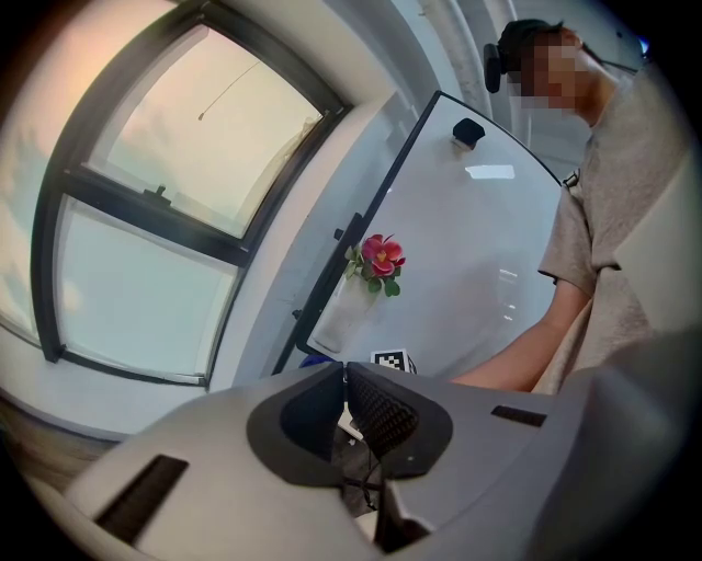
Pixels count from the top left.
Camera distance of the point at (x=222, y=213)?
The camera is 52.6 cm from the point at (x=222, y=213).
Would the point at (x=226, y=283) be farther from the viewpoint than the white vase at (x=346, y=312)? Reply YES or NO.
YES
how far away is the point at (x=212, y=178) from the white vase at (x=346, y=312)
Around 71.5 cm, point to point.
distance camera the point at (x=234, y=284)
Looks like 61.0 cm.
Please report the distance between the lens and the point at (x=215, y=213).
It's about 51.1 cm away.
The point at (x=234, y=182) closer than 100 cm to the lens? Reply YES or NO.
YES
